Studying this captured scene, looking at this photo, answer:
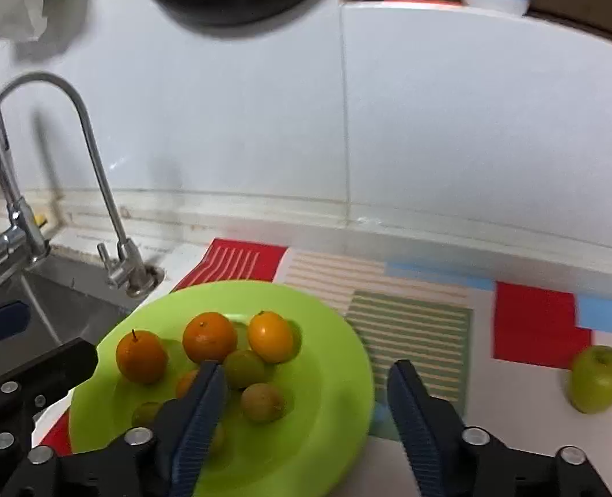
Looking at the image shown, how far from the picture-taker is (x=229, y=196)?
0.385 m

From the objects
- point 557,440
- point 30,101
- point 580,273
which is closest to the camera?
point 557,440

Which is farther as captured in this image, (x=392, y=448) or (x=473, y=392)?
(x=473, y=392)

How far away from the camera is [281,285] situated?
11.95 inches

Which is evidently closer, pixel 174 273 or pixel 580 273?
pixel 580 273

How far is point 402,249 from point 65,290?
0.416 metres

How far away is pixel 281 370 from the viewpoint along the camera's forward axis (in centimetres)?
24.4

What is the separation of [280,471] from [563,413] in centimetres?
20.3

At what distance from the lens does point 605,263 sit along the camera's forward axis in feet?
0.824

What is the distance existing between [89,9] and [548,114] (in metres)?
0.498

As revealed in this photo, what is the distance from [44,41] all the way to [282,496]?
1.972ft

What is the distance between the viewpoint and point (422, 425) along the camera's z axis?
79mm

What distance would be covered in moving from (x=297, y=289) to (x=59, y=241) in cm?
44.0

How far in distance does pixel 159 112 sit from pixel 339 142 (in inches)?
8.22

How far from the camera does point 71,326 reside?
0.336 m

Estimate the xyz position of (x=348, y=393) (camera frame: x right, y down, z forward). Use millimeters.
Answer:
(27, 92, 211)

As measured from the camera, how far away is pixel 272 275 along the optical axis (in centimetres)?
33.7

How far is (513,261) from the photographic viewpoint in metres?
0.284

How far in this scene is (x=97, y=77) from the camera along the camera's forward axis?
0.353 m

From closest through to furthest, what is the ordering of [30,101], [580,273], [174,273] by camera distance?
[580,273]
[174,273]
[30,101]

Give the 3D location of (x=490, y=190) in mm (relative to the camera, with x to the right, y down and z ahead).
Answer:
(160, -53, 278)

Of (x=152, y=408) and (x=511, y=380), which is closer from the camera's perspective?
(x=152, y=408)

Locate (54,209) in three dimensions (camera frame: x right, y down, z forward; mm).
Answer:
(-450, -77, 520)
